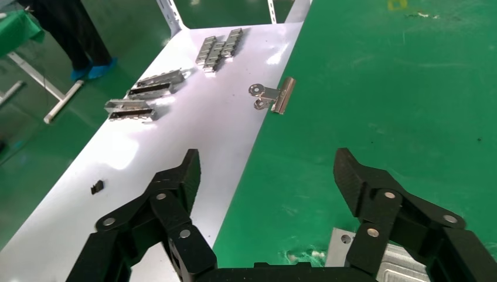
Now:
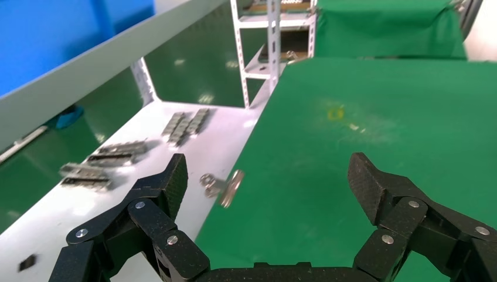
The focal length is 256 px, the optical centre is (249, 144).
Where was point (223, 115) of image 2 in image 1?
[258, 33]
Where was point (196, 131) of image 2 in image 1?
[232, 54]
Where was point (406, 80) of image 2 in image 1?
out of view
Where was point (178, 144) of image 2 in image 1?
[214, 69]
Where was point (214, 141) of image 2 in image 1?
[252, 61]
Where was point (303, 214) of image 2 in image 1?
[370, 112]
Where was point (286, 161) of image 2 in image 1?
[342, 62]
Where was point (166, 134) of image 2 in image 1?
[200, 60]
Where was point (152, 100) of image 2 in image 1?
[179, 29]
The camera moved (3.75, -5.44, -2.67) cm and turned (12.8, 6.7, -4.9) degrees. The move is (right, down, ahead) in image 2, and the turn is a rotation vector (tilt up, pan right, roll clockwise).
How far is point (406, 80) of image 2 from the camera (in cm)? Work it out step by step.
Match in image 1: out of view, so can't triangulate
Estimated depth: about 62.2 cm
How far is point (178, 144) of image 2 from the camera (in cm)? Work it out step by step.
Match in image 1: (214, 69)
Lens distortion: small
With the camera's turn undone = (214, 69) rotated by (-12.8, -6.7, 4.9) degrees = (189, 123)
Disparity in y = 123 - 144 = -21 px
Pixels from centre = 123 - 144 = -21 px
Depth = (focal length * move down - pixels from centre * move ahead) / disparity = (256 * (-5.44) - (-21) * (-2.67)) / (-21) = (-1392.64 - 56.07) / (-21) = -1448.71 / (-21) = 69.0 cm
